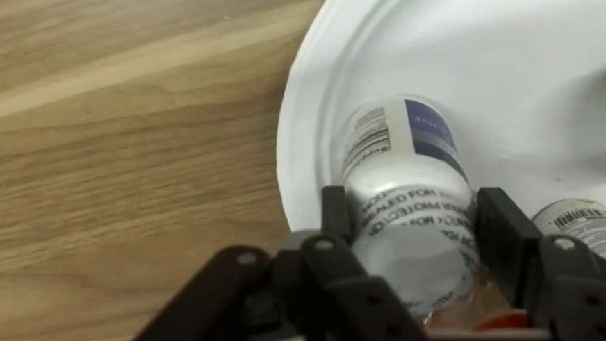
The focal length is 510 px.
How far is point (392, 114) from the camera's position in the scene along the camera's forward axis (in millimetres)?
198

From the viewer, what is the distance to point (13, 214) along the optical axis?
25.3 cm

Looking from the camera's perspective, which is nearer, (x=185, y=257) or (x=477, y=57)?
(x=477, y=57)

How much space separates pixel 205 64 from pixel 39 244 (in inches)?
4.98

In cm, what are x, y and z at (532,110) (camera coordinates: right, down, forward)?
(10.0, -2.6, 21.6)

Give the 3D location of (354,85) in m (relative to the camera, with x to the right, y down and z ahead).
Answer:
(0.021, -0.034, 0.202)

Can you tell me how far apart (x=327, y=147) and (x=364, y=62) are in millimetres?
37

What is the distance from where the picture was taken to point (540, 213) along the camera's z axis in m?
0.233

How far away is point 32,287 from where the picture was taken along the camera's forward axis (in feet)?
0.879

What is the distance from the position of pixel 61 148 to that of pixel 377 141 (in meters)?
0.149

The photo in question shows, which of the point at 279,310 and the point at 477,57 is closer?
the point at 279,310

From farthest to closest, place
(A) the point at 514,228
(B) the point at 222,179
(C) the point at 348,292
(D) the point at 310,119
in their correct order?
(B) the point at 222,179, (D) the point at 310,119, (A) the point at 514,228, (C) the point at 348,292

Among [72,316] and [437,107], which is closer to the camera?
[437,107]

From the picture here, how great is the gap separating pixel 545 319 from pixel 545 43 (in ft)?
0.455

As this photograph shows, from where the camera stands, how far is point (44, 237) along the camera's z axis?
256 millimetres

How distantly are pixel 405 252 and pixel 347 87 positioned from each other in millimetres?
79

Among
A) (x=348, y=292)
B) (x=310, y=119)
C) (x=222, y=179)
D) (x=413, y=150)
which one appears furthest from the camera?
(x=222, y=179)

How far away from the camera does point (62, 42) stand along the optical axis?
0.220 metres

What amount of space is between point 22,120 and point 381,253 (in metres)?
0.179

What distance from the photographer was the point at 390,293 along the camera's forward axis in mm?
99

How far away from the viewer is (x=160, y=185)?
0.242m

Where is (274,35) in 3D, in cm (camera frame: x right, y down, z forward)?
(-1.2, -5.7, 21.2)

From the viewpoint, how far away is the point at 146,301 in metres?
0.267
